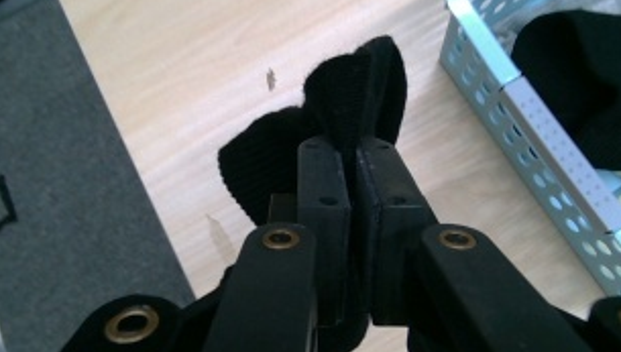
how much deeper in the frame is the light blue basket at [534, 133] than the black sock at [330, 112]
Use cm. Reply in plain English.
That's about 7.6 centimetres.
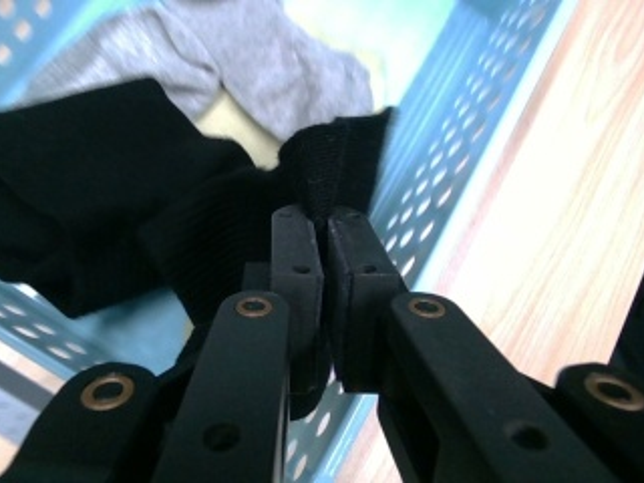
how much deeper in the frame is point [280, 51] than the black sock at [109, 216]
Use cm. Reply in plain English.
That's about 5.7 centimetres.
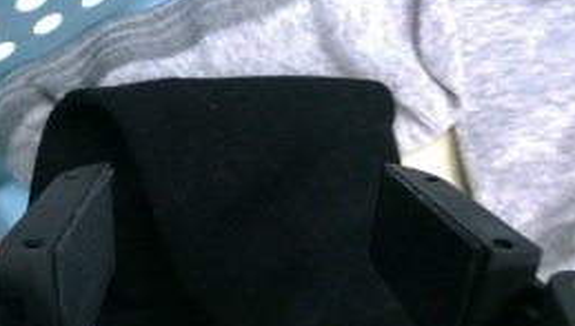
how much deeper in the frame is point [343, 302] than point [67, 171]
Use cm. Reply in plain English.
That's about 3.3 centimetres.
